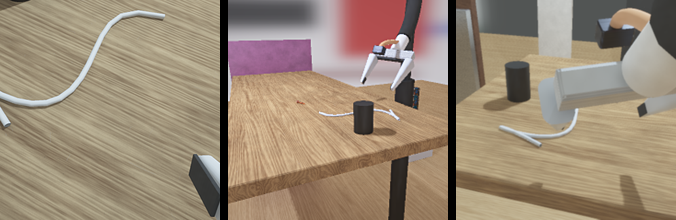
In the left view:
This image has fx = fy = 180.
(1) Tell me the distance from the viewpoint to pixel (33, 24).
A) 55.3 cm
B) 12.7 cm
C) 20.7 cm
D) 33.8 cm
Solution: C
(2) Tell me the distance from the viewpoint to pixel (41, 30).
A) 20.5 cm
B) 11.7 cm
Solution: A
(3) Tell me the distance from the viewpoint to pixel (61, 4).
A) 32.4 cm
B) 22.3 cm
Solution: B
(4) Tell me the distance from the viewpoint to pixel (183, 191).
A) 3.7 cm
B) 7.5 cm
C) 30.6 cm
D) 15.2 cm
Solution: D
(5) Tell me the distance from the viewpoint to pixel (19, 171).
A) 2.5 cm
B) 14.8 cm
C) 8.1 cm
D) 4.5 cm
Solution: B
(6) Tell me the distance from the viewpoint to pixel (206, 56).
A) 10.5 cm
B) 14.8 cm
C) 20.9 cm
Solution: C
